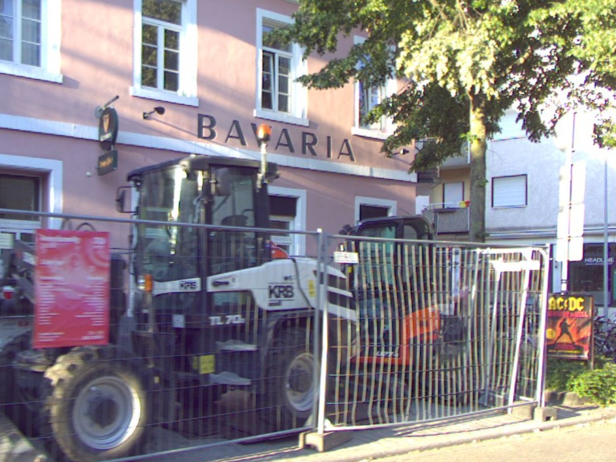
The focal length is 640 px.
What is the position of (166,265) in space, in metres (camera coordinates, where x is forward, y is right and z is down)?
(6.15, -1.38, 0.32)

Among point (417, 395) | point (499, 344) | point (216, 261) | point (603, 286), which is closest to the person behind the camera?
point (216, 261)

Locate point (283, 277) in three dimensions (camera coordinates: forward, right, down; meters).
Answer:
(6.58, -0.26, 0.46)

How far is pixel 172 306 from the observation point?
579 centimetres

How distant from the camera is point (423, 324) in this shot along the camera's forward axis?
28.6ft

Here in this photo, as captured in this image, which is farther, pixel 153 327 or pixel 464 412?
pixel 464 412

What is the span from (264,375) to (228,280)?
0.93m

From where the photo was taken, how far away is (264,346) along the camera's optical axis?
6.18 metres

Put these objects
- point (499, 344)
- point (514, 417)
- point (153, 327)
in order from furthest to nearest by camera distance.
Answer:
1. point (499, 344)
2. point (514, 417)
3. point (153, 327)

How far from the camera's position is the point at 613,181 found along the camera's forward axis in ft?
97.5

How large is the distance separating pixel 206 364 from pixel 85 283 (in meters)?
1.85

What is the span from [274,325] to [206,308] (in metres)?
0.75

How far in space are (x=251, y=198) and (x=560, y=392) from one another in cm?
556

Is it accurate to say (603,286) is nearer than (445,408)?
No

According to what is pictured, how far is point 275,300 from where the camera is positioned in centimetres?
647

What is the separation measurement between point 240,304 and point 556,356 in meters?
5.72

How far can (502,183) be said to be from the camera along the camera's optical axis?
31662 millimetres

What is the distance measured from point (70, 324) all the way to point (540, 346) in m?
7.62

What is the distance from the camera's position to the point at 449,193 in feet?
109

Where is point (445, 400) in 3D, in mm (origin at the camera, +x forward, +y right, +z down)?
(8703, 1743, 2132)

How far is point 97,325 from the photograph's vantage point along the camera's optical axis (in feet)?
15.3

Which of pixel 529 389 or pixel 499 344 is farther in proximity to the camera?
pixel 499 344

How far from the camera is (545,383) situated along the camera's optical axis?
959cm
